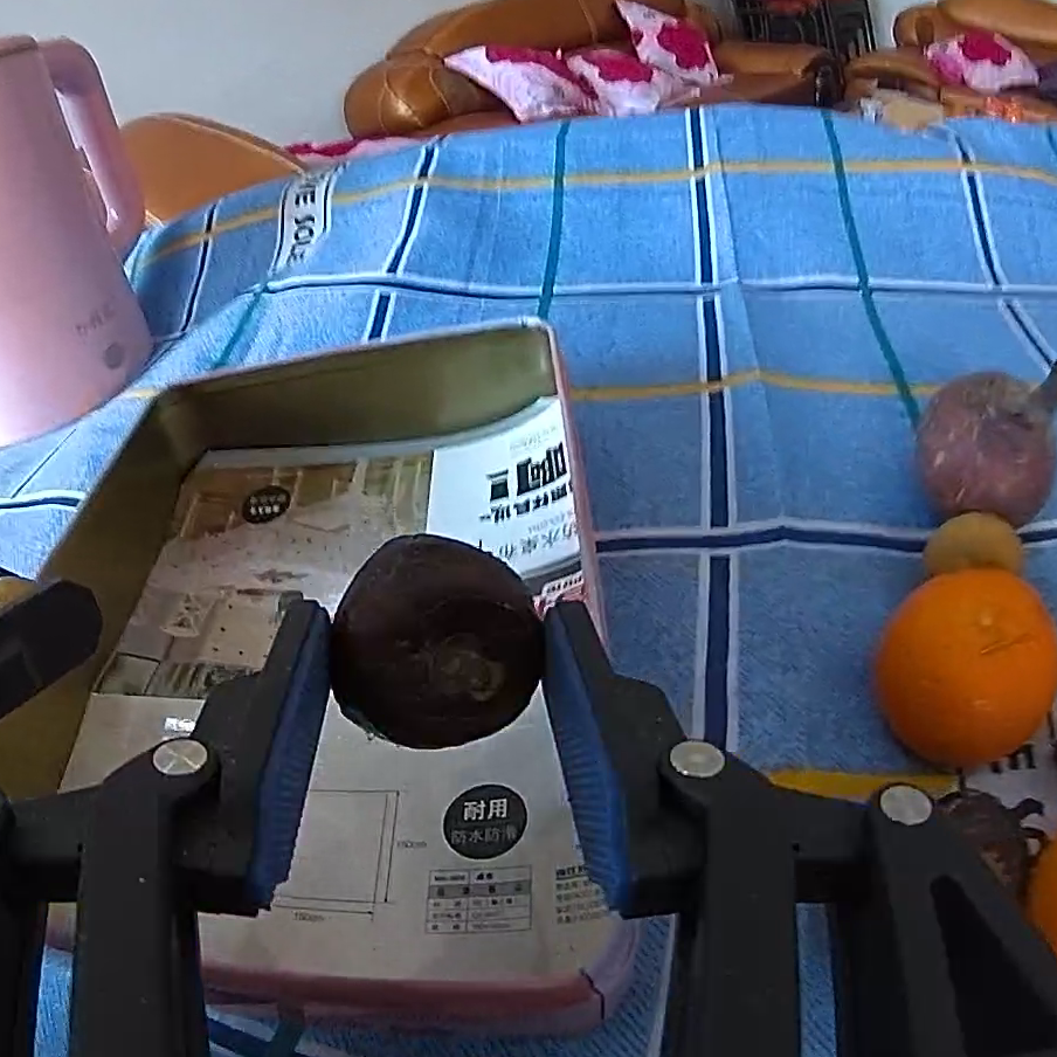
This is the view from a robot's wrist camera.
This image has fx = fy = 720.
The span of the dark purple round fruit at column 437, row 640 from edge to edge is 4 centimetres.
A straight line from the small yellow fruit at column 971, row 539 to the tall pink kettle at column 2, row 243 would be 42 centimetres long.
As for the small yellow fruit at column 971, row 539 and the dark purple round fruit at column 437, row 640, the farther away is the small yellow fruit.
